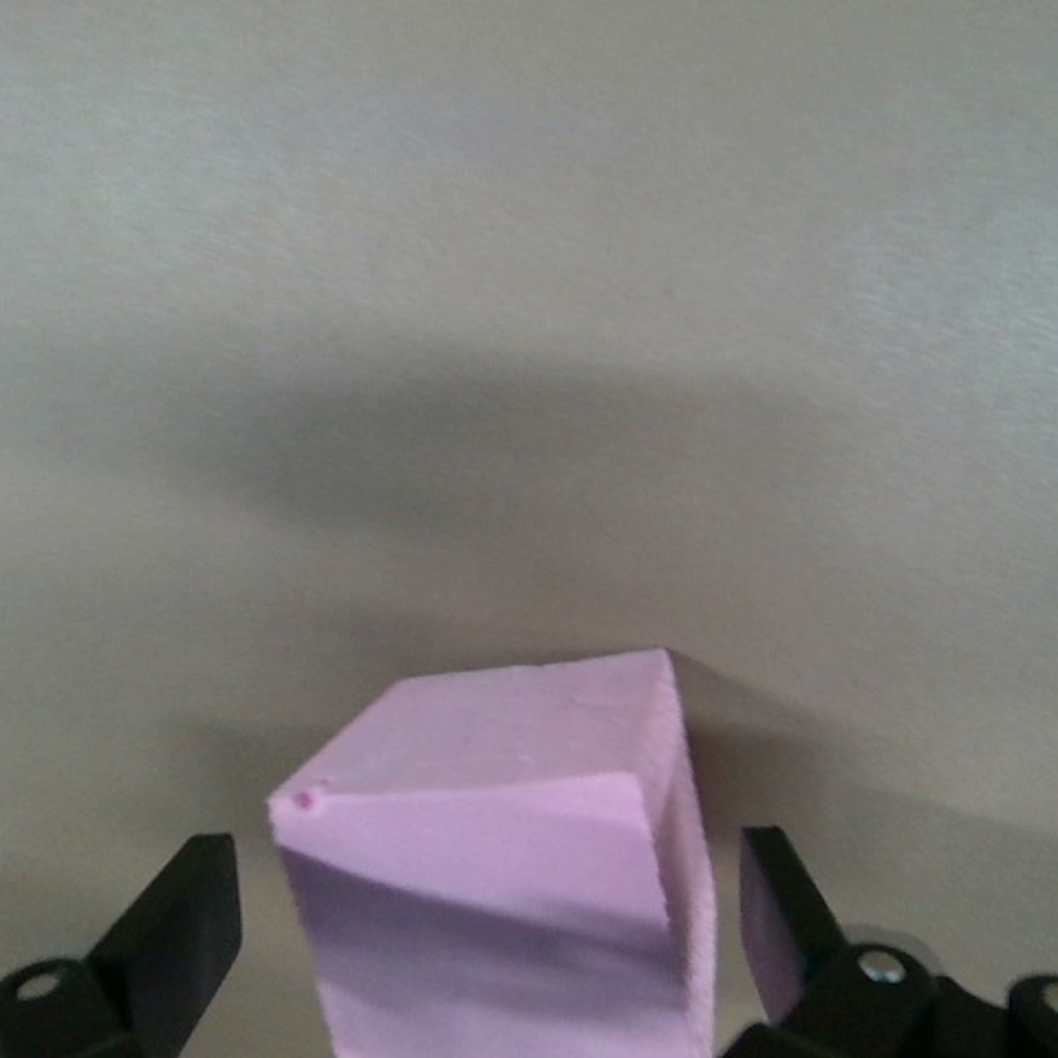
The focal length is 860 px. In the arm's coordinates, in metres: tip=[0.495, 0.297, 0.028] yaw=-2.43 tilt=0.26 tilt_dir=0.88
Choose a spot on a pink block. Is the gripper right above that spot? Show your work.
Pink block: pixel (497, 880)
Going straight down, the gripper lands at: (491, 842)
Offset right in the picture ≈ 0.012 m
Offset up in the picture ≈ 0.014 m (as if seen from straight overhead; perspective puts the point's pixel below the landing spot)
Picture right, in the arm's axes = (cos(yaw), sin(yaw)) = (cos(-2.43), sin(-2.43)) = (-0.757, -0.653)
Picture up, in the arm's axes = (-sin(yaw), cos(yaw)) = (0.653, -0.757)
Move = offset right × picture right + offset up × picture up = 0.012 × (-0.757, -0.653) + 0.014 × (0.653, -0.757) = (0.000, -0.018) m
New position = tip + move = (0.495, 0.297) + (0.000, -0.018) = (0.495, 0.279) m
Distance to move = √(0.000² + (-0.018)²) = 0.018 m
Lined up (within 0.02 m)? 0.018 < 0.02, so yes
